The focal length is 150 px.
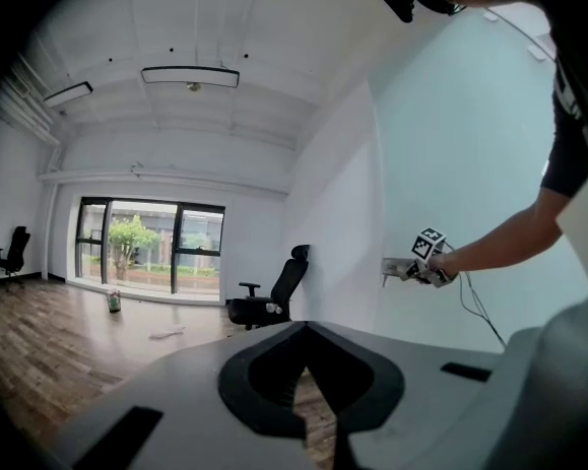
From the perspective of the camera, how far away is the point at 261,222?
8.904 ft

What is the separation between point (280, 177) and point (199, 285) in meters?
2.549

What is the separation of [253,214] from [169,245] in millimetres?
1722

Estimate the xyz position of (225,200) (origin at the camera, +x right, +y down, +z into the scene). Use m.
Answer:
(-1.198, -0.615, 2.579)

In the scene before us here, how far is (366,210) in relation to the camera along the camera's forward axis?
90.1cm

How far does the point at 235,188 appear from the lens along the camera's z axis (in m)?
2.499

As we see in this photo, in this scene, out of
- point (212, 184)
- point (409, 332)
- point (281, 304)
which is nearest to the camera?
point (409, 332)

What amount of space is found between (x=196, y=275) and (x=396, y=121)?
3.365 metres

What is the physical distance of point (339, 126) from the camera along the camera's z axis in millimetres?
1271

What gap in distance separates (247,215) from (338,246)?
6.396 feet

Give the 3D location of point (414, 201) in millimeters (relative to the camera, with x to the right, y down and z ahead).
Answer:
(481, -142, 510)

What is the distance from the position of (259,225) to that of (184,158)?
70.82 inches

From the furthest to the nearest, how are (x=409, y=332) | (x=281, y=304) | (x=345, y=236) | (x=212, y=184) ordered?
(x=212, y=184), (x=281, y=304), (x=345, y=236), (x=409, y=332)

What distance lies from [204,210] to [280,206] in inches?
56.09

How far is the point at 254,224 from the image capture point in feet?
8.795

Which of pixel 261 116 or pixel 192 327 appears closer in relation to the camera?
pixel 192 327

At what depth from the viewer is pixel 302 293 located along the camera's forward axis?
171.1cm

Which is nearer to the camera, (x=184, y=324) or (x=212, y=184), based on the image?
(x=184, y=324)

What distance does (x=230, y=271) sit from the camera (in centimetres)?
251.5

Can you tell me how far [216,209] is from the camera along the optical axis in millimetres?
2697

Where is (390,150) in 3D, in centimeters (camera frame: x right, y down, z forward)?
(46.5, -42.2, 62.4)

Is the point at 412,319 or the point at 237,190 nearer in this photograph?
the point at 412,319

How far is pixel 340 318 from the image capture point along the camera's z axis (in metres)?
1.015
